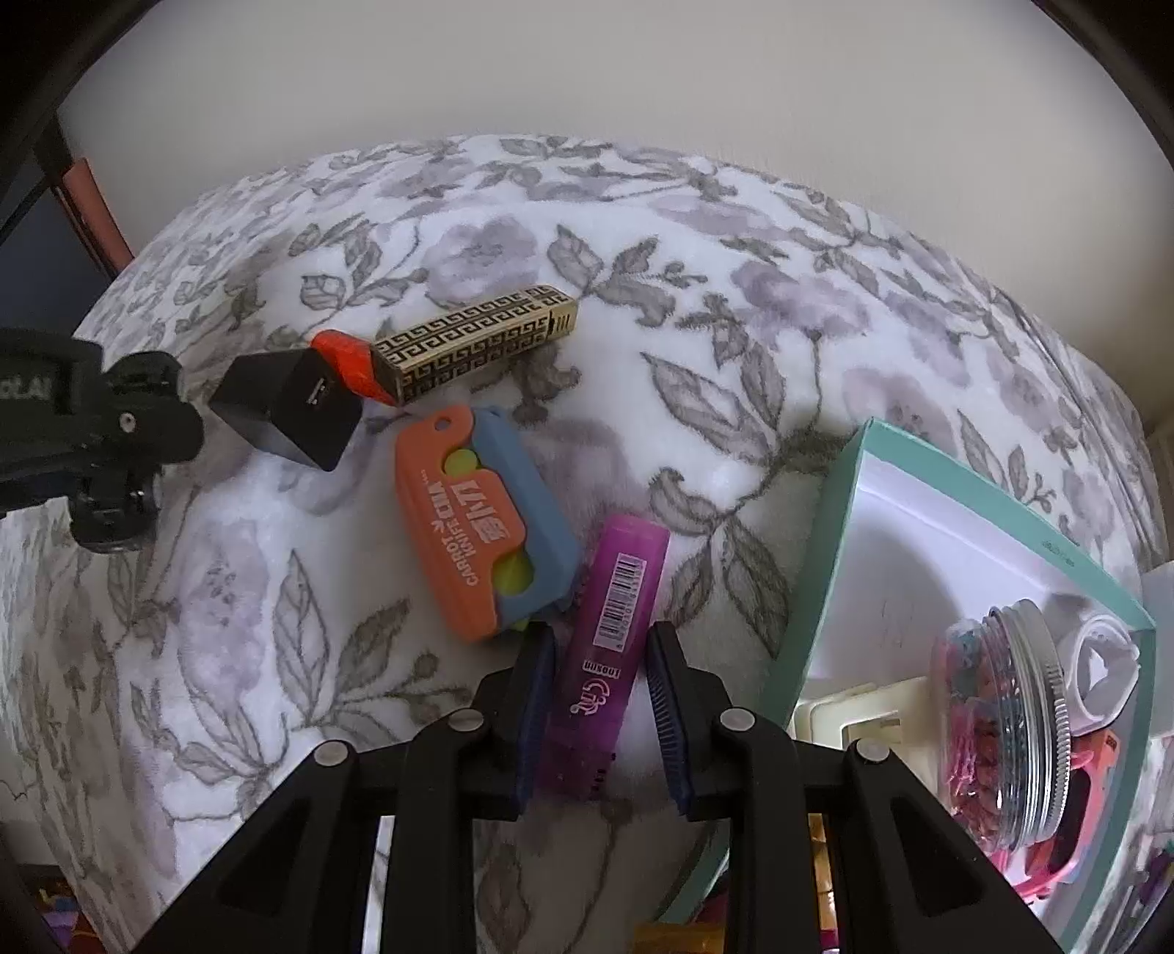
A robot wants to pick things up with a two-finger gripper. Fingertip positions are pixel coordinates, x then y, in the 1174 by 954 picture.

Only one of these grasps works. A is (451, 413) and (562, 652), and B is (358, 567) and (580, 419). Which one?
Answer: B

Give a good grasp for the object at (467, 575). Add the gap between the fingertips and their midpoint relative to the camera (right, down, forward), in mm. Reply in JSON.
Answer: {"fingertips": [[394, 572], [579, 476]], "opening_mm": 65, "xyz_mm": [-33, 2, 135]}

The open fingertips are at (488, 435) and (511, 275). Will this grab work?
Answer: No

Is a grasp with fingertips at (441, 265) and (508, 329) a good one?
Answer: No

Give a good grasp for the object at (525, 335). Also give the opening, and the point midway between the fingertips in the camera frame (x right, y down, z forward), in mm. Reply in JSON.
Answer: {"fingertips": [[455, 309], [544, 396]], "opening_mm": 65, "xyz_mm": [-38, -64, 159]}

